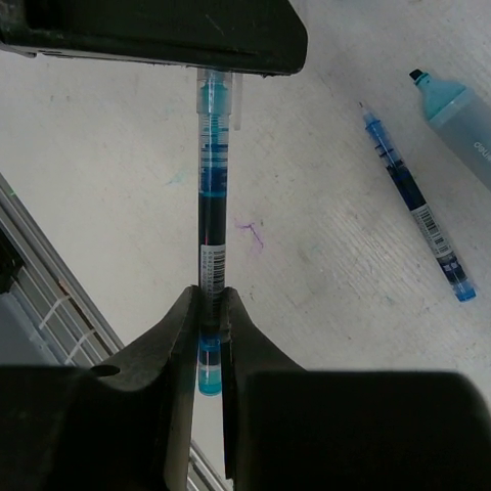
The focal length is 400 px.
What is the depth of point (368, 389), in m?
0.03
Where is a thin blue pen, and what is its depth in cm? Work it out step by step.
Pixel: (437, 240)
Endpoints: (361, 103), (469, 299)
Apparent size = sqrt((469 - 361)**2 + (299 - 103)**2) = 224 px
Physical size ~ 12.3 cm
Depth = focal length * physical size / apparent size = 400 * 12.3 / 224 = 22.0 cm
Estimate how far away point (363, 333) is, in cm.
26.1
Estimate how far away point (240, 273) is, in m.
0.30
